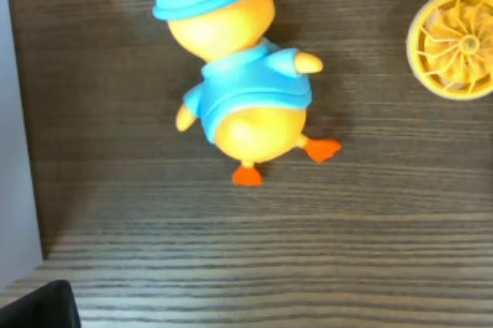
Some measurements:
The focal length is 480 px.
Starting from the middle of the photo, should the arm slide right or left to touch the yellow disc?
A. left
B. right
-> B
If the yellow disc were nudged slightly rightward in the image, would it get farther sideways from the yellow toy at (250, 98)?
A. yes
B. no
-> A
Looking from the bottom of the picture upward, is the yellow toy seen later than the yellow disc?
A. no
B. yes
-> A
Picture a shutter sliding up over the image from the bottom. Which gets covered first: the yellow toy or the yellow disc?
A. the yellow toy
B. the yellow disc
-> A
